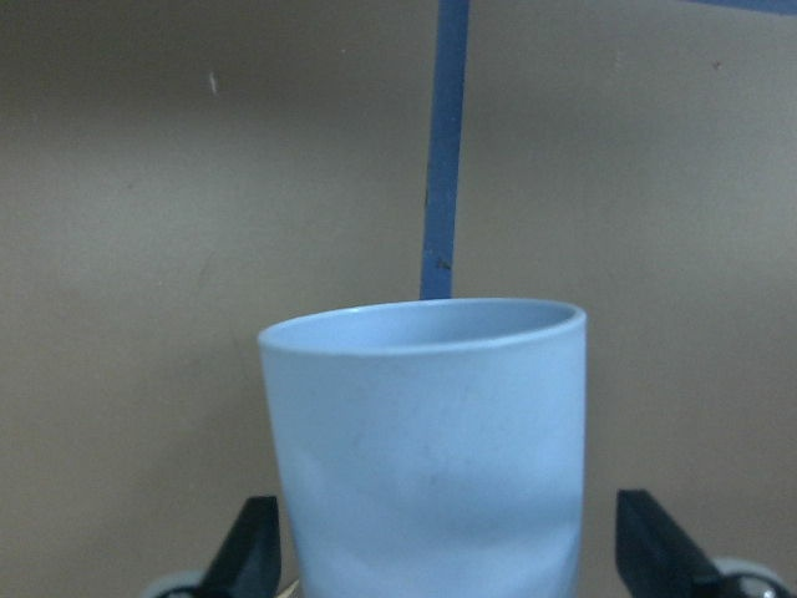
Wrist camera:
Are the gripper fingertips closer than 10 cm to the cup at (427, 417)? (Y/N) Y
